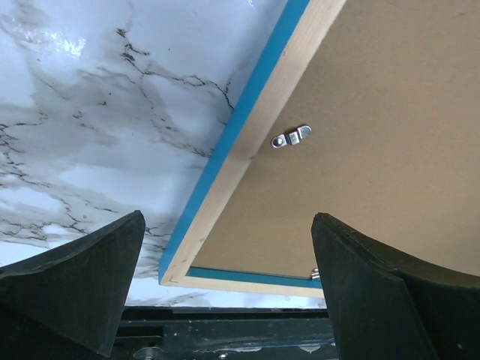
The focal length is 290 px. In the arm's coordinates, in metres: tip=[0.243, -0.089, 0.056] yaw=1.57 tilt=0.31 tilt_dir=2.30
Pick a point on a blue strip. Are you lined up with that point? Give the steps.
Blue strip: at (212, 169)
Spot straight below the gripper: (220, 190)
Gap right in the picture: about -0.002 m
Gap up in the picture: about 0.010 m
Picture right, in the arm's axes = (cos(yaw), sin(yaw)) = (cos(1.57), sin(1.57)) = (0.001, 1.000)
Picture up, in the arm's axes = (-sin(yaw), cos(yaw)) = (-1.000, 0.001)
Move = gap right * picture right + gap up * picture up = -0.002 * (0.001, 1.000) + 0.010 * (-1.000, 0.001) = (-0.010, -0.002) m
Goal = tip + move = (0.243, -0.089) + (-0.010, -0.002) = (0.233, -0.091) m
Distance to move = sqrt((-0.010)^2 + (-0.002)^2) = 0.010 m
Lined up (within 0.02 m)? 0.010 < 0.02, so yes
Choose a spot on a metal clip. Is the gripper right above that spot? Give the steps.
Metal clip: at (290, 138)
Spot straight below the gripper: (220, 190)
Gap right in the picture: about 0.043 m
Gap up in the picture: about 0.024 m
Picture right, in the arm's axes = (cos(yaw), sin(yaw)) = (cos(1.57), sin(1.57)) = (0.001, 1.000)
Picture up, in the arm's axes = (-sin(yaw), cos(yaw)) = (-1.000, 0.001)
Move = gap right * picture right + gap up * picture up = 0.043 * (0.001, 1.000) + 0.024 * (-1.000, 0.001) = (-0.024, 0.043) m
Goal = tip + move = (0.243, -0.089) + (-0.024, 0.043) = (0.219, -0.046) m
Distance to move = sqrt((-0.024)^2 + 0.043^2) = 0.049 m
Lined up (within 0.02 m)? 0.049 >= 0.02, so no
